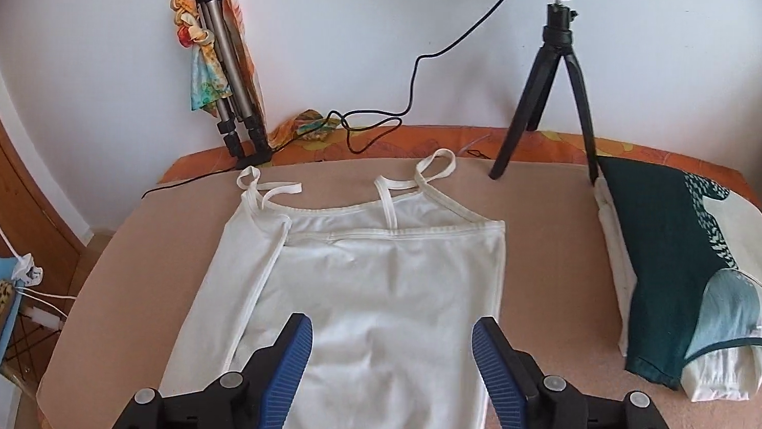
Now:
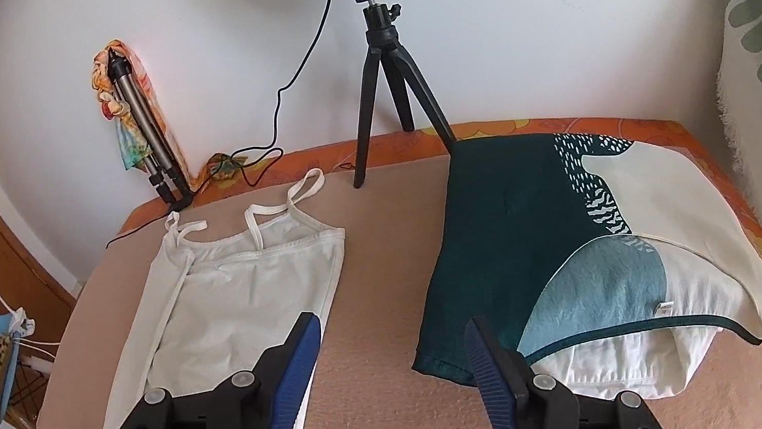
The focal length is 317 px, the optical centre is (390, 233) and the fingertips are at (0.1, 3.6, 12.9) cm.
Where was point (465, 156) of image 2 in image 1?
[620, 176]
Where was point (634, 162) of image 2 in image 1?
[732, 209]
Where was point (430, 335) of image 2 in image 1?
[640, 340]
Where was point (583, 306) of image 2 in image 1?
[720, 322]
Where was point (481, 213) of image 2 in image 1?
[652, 234]
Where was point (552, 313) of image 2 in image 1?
[706, 325]
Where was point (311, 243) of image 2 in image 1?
[467, 233]
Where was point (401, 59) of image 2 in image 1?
[573, 64]
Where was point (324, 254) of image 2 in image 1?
[486, 247]
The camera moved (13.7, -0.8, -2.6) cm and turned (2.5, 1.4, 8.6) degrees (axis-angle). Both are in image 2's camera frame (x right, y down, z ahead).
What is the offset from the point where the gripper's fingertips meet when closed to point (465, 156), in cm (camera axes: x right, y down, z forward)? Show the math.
Same point in image 1: (620, 176)
Lens distortion: too large to triangulate
Estimated depth ≈ 27.1 cm
Right of the camera ≈ 6.7 cm
Down from the camera ≈ -6.8 cm
Offset = (right, down, depth) − fingertips = (6.7, -6.8, 27.1) − (0.1, 3.6, 12.9) = (6.6, -10.4, 14.2) cm
Would closing now pinch that exact spot? no
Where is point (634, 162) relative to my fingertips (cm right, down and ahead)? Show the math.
Same point in image 1: (732, 209)
Lens distortion: too large to triangulate
Estimated depth ≈ 21.8 cm
Right of the camera ≈ 22.3 cm
Down from the camera ≈ -6.5 cm
Offset = (right, down, depth) − fingertips = (22.3, -6.5, 21.8) − (0.1, 3.6, 12.9) = (22.2, -10.1, 8.9) cm
Would closing now pinch that exact spot? no
